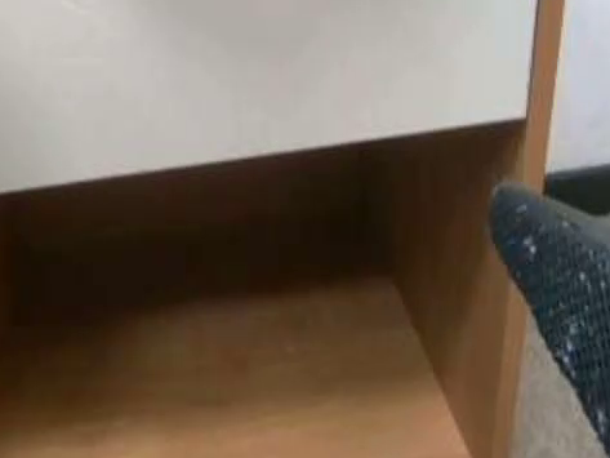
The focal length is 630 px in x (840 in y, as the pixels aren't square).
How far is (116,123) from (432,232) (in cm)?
28.5

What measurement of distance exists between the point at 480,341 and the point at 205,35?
25.7 cm

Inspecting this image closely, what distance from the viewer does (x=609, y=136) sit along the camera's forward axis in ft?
2.640

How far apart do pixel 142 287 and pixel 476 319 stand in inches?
12.18

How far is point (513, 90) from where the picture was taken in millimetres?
354

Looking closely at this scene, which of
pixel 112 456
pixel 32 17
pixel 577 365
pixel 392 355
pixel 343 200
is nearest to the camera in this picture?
pixel 577 365

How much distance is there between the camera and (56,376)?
1.719 feet

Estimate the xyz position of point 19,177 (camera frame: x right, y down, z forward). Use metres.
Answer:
(-0.151, -0.020, 0.313)

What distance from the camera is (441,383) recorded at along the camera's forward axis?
0.533 meters

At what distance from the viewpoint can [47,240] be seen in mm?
640

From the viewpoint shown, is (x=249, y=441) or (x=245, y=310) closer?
(x=249, y=441)

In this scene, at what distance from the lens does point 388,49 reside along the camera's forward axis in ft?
1.076

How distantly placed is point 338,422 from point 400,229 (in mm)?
149

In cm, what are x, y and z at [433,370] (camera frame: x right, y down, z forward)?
(10.1, 8.5, 54.4)

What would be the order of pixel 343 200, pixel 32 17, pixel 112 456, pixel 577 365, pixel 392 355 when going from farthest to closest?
pixel 343 200
pixel 392 355
pixel 112 456
pixel 32 17
pixel 577 365

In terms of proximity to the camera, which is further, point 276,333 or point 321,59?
point 276,333

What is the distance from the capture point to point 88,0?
11.16 inches

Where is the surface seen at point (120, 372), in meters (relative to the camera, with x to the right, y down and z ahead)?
(-0.159, 0.094, 0.533)

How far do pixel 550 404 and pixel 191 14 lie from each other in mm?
457

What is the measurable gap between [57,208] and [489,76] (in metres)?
0.458

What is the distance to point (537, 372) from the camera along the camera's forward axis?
642 millimetres

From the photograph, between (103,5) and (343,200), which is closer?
(103,5)

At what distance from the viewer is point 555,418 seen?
604mm
